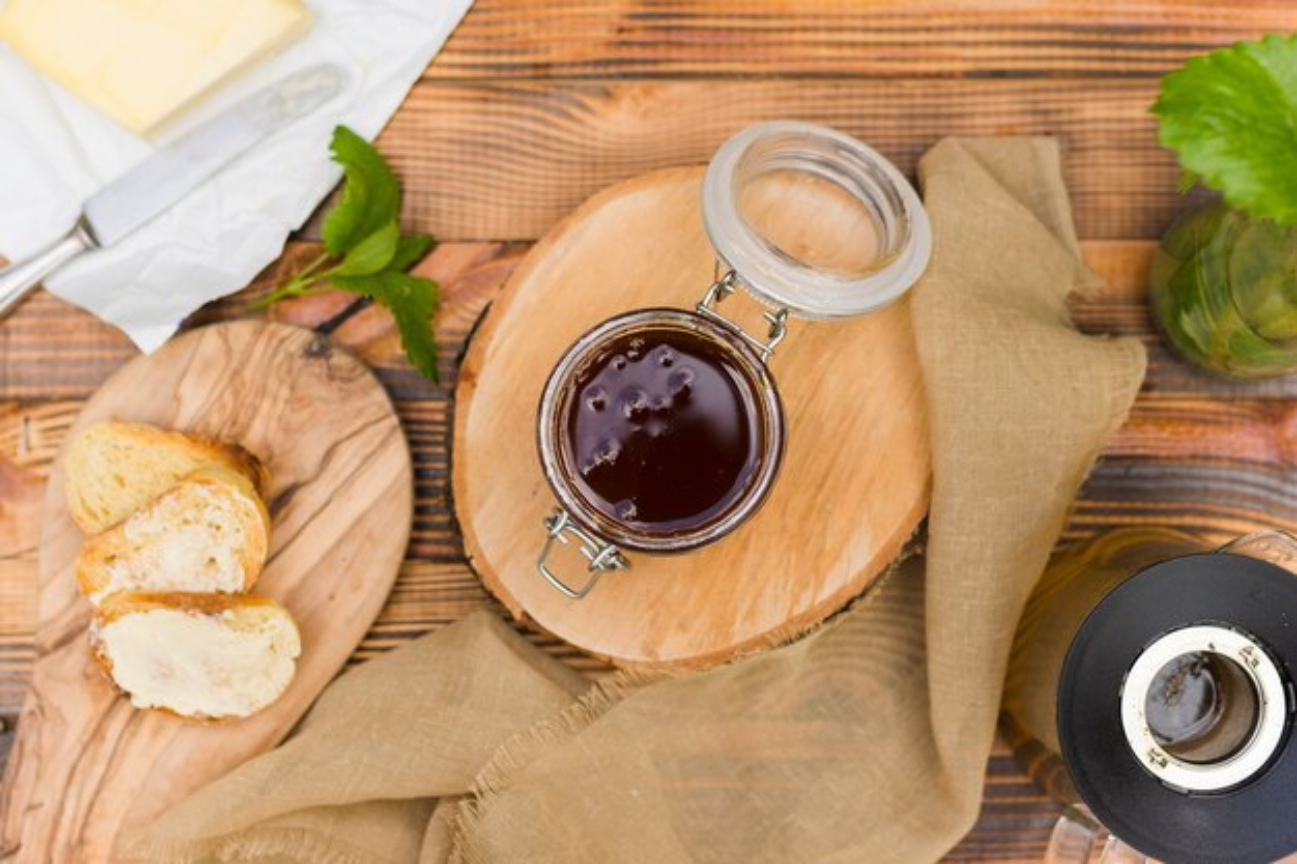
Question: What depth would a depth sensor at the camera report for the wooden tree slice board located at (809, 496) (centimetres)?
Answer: It's 68.9cm away.

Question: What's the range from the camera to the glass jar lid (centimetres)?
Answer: Its depth is about 65.5cm.

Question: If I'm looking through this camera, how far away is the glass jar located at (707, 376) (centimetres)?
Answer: The depth is 66.2cm.

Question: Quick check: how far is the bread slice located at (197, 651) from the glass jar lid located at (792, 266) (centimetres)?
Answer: My estimate is 28.6cm.

